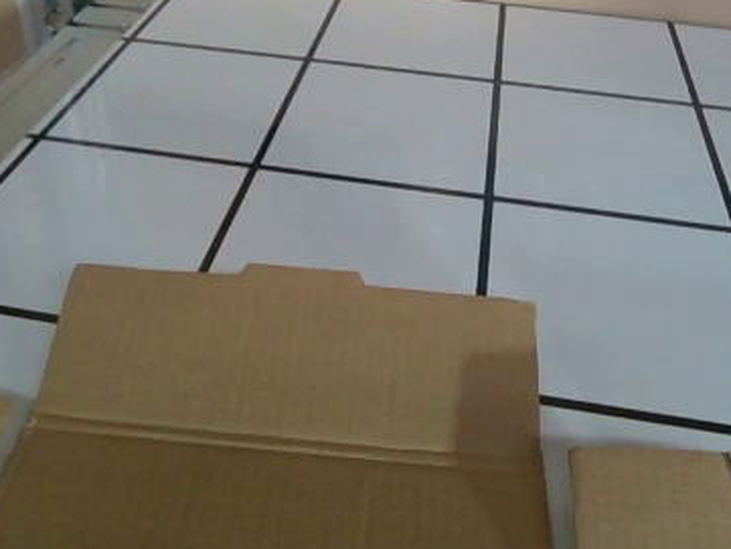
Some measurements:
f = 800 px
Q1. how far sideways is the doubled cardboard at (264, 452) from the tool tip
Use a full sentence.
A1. The left/right displacement of the doubled cardboard at (264, 452) relative to the tool tip is 3.0 centimetres to the left.

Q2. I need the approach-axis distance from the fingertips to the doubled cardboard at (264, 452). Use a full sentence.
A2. In the pointing direction, the distance still to close between the jaws and the doubled cardboard at (264, 452) is 9.8 centimetres.

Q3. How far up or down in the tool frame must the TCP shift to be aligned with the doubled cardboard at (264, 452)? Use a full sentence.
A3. The up/down offset of the doubled cardboard at (264, 452) from the tool axis, in the gripper's own frame, is 10.3 centimetres down.

